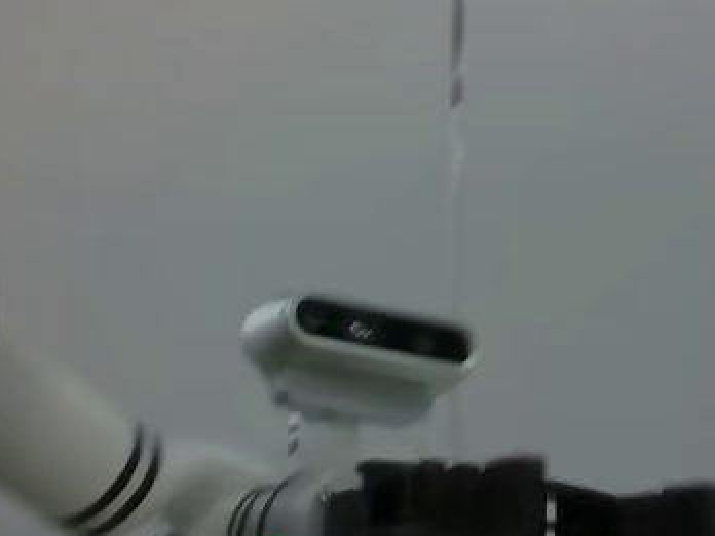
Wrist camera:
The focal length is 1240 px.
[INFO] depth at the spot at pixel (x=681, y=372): 869 mm
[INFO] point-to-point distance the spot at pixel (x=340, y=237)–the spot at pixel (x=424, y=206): 63 mm
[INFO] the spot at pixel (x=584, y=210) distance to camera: 873 mm
